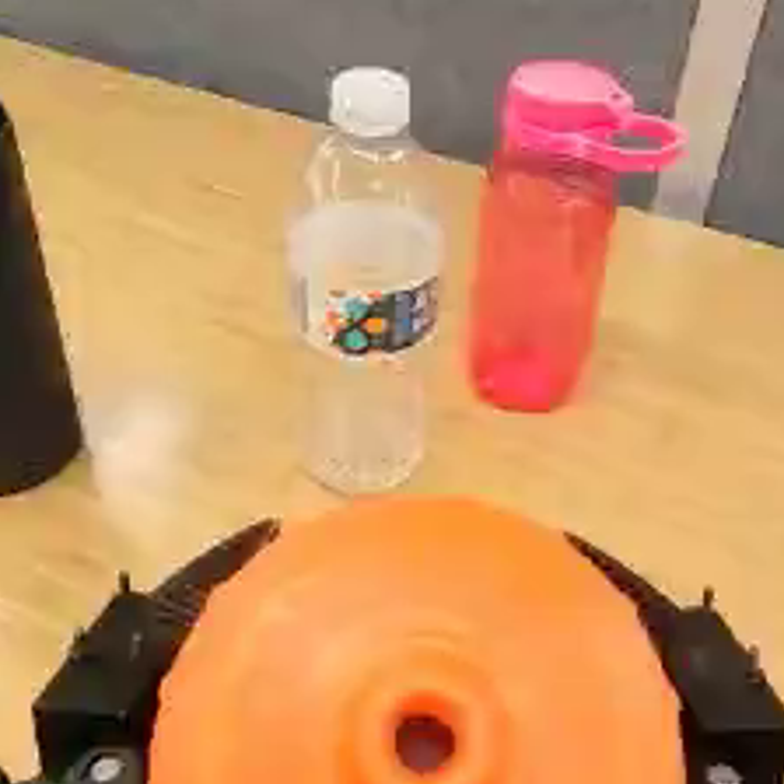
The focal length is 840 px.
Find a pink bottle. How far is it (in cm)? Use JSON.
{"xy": [572, 131], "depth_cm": 36.3}
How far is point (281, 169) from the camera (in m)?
0.676
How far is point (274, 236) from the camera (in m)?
0.596
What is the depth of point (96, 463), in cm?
42.5
